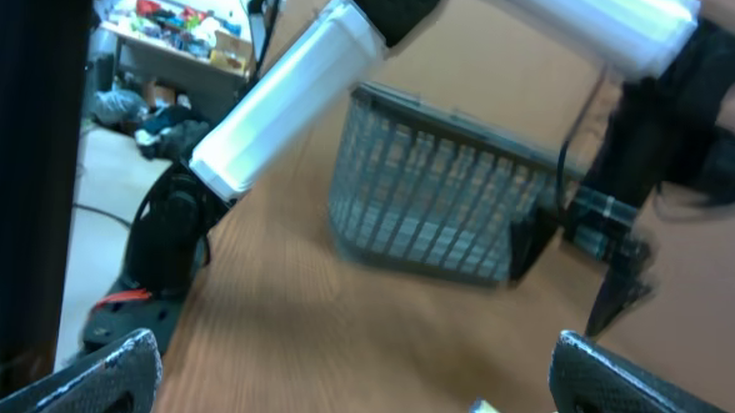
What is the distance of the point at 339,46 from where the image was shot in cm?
33.5

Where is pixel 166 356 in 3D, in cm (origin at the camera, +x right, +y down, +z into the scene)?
(-18.8, 14.0, 37.1)

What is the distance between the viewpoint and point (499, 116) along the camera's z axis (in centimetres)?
101.4

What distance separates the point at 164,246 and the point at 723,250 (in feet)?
2.629

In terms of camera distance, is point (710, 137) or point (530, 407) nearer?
point (710, 137)

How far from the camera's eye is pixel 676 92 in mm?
331

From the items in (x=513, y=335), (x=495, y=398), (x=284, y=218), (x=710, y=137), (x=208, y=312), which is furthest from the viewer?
(x=284, y=218)

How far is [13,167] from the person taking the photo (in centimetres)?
21.5

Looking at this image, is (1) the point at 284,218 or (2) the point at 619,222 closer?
(2) the point at 619,222

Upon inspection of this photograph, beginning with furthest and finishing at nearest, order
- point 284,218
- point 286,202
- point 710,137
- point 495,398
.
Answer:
point 286,202 → point 284,218 → point 495,398 → point 710,137

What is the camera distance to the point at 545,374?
0.599 metres

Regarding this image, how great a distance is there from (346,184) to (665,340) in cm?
59.2

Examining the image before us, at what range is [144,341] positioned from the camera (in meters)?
0.087

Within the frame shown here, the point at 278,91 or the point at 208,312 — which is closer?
the point at 278,91

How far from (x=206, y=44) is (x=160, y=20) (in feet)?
1.190

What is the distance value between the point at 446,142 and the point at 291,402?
15.77 inches

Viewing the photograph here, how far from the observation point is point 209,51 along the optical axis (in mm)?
2943

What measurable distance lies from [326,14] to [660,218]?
2.409ft

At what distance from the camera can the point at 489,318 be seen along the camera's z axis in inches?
27.52

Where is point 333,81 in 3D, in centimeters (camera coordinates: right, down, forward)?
(-3.0, -10.8, 35.0)

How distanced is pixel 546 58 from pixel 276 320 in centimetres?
86.8

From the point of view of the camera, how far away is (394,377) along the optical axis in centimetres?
46.6

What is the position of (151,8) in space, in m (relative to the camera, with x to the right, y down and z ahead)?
(-1.561, -1.439, 2.847)
